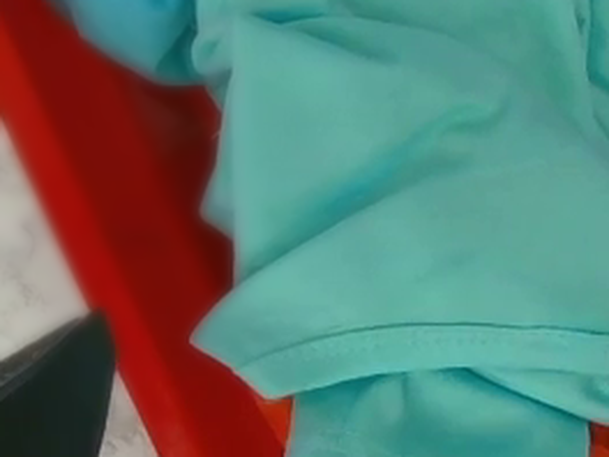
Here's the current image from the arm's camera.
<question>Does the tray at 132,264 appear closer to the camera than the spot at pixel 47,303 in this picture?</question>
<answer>yes</answer>
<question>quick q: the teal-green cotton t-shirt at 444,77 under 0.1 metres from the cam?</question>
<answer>no</answer>
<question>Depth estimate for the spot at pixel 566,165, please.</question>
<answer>The camera is 0.259 metres from the spot at pixel 566,165.</answer>
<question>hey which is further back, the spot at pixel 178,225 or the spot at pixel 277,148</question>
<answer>The spot at pixel 178,225, it's more distant.</answer>
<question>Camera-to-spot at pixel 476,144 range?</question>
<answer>That's 0.256 metres.</answer>
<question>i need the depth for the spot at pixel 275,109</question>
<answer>Looks like 0.266 metres.</answer>
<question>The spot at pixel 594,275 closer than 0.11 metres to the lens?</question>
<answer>no</answer>
